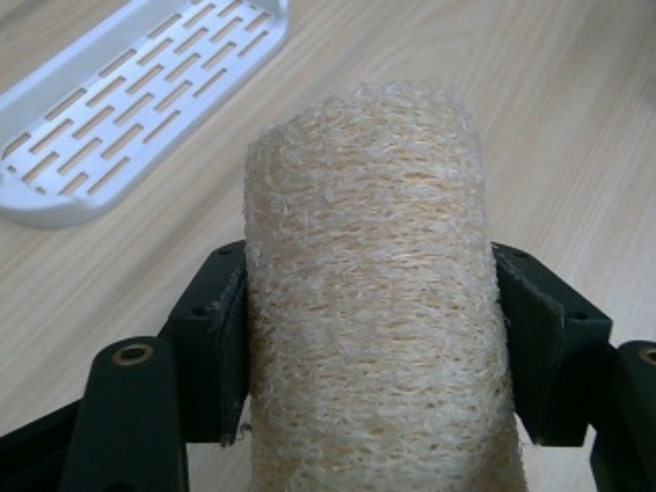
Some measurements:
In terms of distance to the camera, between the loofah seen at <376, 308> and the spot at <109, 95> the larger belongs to the spot at <109, 95>.
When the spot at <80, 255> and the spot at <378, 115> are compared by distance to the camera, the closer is the spot at <378, 115>.
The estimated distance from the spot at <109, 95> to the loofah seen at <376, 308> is 19.2 cm.
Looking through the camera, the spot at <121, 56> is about 21.3 cm away.
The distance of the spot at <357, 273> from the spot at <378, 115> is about 2.5 cm.
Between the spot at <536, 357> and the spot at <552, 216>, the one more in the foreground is the spot at <536, 357>.
